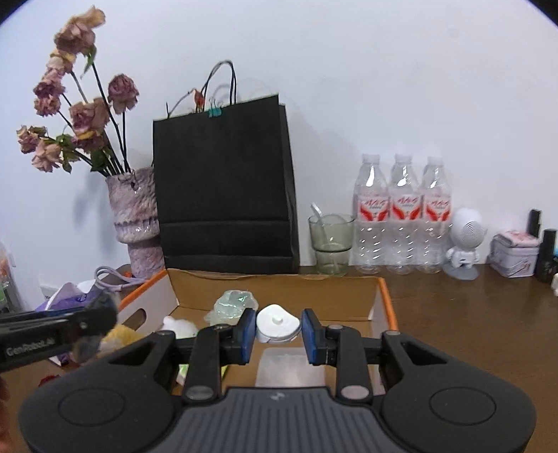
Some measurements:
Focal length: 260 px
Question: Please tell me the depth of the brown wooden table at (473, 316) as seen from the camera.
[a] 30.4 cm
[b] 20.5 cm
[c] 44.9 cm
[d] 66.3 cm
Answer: a

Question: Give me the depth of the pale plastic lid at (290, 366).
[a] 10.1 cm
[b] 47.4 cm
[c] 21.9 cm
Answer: c

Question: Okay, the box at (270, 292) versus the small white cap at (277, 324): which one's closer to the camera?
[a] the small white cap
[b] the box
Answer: a

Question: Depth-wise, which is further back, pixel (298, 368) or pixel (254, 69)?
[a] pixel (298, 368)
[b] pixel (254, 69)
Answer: b

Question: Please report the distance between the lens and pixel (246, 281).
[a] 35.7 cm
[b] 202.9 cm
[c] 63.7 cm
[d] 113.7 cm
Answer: a

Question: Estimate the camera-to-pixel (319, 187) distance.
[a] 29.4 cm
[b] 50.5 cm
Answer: b

